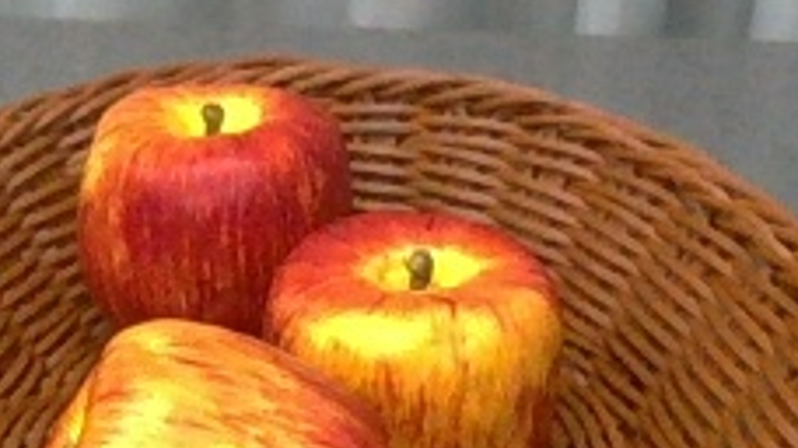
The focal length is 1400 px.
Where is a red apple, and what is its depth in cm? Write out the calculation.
Location: (204, 180)
Edges: (80, 195), (342, 215)
Size in the image = √((342 − 80)² + (215 − 195)²) = 263 px
Physical size ≈ 6.4 cm
Distance = focal length × physical size / size in the image = 1400 × 6.4 / 263 = 34.1 cm
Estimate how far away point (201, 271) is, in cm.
32.7
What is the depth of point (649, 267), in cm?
35.7
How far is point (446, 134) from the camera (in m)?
0.398
